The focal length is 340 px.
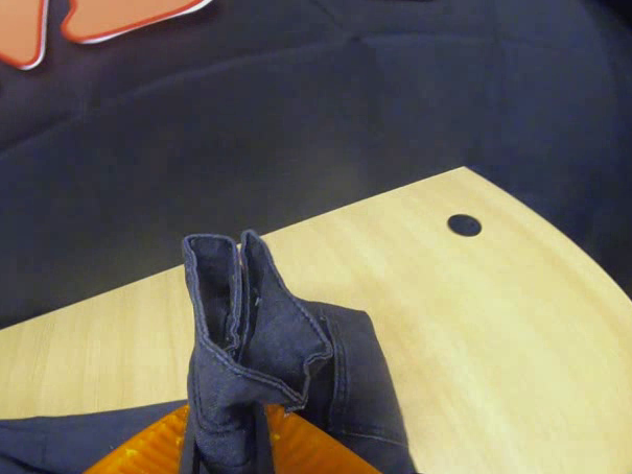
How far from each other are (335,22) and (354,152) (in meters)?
0.200

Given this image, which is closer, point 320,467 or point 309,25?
point 320,467

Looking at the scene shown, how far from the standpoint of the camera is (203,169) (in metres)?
0.360

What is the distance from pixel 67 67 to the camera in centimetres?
22.9

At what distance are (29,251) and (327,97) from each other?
17.17 inches

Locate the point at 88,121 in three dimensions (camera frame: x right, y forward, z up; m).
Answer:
(-0.226, 0.273, 0.147)

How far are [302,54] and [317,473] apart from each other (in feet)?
1.371

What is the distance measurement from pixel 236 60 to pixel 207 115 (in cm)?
8.1

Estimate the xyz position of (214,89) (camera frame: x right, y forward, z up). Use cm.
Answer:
(-9.8, 32.2, 18.6)

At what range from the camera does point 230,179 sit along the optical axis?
1.242 feet

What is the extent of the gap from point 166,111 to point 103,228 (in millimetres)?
175

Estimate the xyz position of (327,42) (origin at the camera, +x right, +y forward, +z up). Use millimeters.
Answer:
(34, 348, 268)

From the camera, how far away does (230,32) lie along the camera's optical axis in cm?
29.5

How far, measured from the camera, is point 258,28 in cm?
30.7

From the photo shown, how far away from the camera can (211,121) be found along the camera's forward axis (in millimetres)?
338

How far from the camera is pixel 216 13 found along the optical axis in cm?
27.4

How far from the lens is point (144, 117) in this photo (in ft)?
0.991

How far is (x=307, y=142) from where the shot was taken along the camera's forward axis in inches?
15.72

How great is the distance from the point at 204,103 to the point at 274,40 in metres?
0.121

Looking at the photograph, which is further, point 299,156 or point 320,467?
point 299,156
